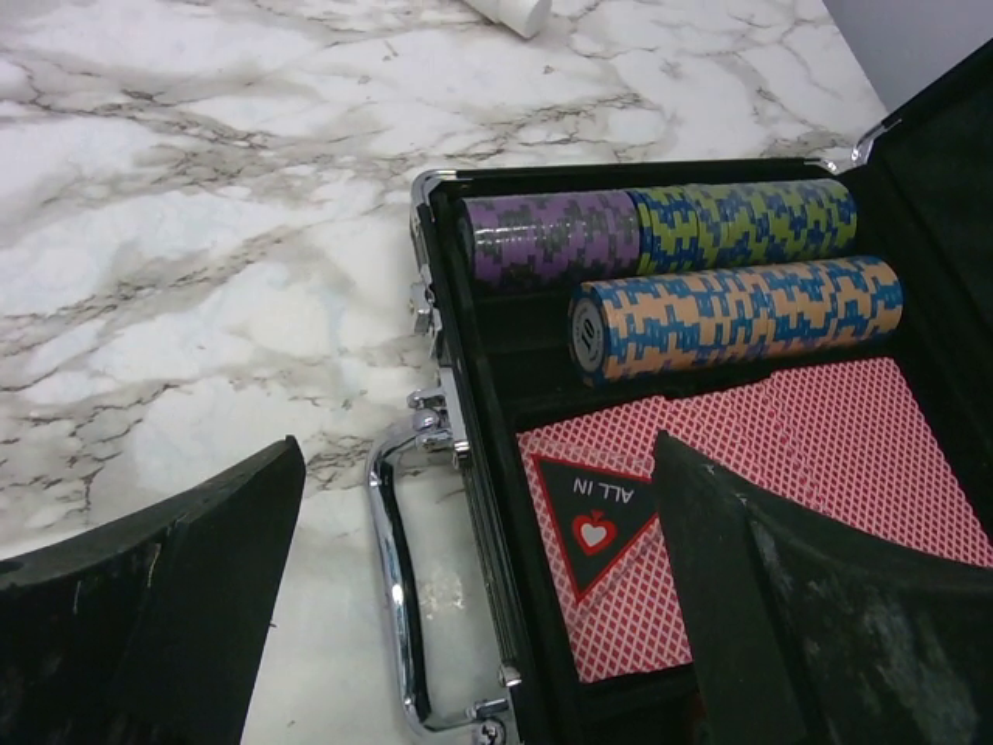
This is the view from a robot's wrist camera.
**which way to nudge the arm for the tag near (591, 533), left or right**
Right.

**Estimate how much forward motion is left before the fingertips draw level with the tag near (591, 533).**
0.9 cm.

